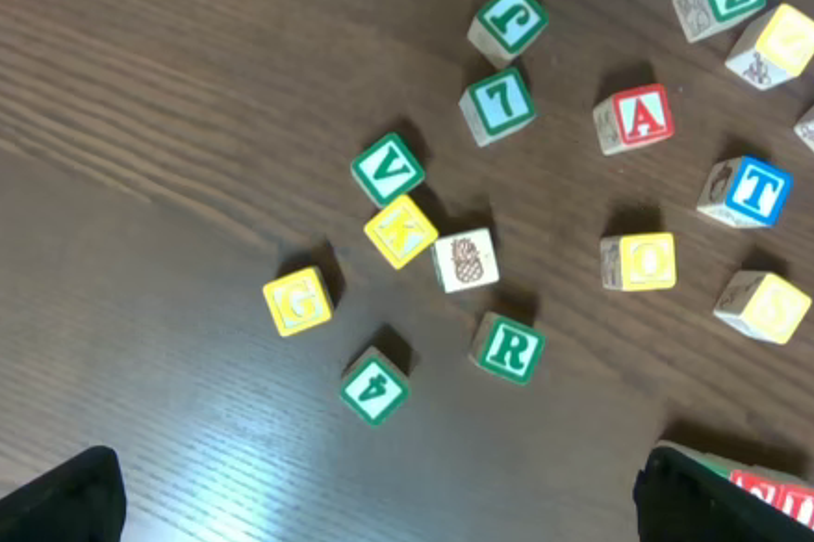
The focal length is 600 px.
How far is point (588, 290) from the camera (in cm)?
35.9
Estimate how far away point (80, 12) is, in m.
0.353
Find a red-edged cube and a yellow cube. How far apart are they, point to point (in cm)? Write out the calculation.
Red-edged cube: pixel (633, 117), depth ≈ 32.7 cm
Yellow cube: pixel (401, 232), depth ≈ 32.7 cm
Offset across the image ≈ 14.1 cm
Depth offset = 32.7 − 32.7 = 0.0 cm
Distance = √(offset across the image² + depth offset²) = √(14.1² + 0.0²) = 14.1 cm
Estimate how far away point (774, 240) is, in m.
0.358
